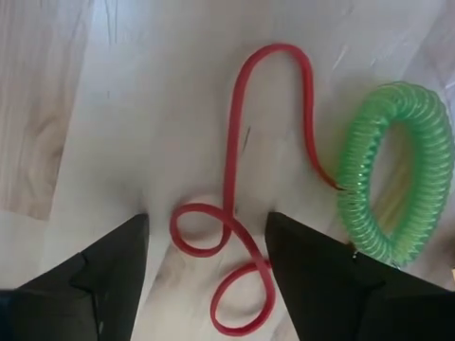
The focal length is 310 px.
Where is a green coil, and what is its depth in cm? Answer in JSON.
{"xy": [400, 102], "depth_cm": 8.7}
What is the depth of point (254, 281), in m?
0.119
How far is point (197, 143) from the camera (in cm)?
9.6
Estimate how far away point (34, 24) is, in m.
0.083
